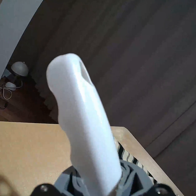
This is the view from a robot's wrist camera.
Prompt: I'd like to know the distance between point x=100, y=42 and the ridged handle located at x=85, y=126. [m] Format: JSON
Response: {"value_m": 1.440}

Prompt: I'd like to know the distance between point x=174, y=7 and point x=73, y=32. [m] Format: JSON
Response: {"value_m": 1.021}

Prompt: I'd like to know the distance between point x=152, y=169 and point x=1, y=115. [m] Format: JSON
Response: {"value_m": 1.214}

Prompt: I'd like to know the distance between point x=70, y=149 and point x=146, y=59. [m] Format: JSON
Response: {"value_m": 1.053}

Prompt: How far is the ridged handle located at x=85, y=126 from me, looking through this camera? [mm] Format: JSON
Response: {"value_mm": 89}

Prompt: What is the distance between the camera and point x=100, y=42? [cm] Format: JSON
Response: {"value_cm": 142.6}

